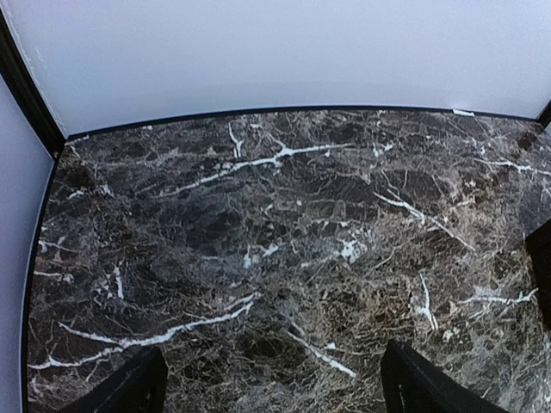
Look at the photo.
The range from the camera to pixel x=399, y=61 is 42.7 centimeters.
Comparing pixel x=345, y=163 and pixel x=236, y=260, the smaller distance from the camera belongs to pixel x=236, y=260.
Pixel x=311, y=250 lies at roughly 33.0 centimeters from the camera.
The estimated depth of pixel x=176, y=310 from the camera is 28.6 centimeters.
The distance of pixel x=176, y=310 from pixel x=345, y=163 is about 28.9 centimeters.
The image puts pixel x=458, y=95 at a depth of 49.9 centimeters.
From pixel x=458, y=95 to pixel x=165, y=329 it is 65.7 centimeters.
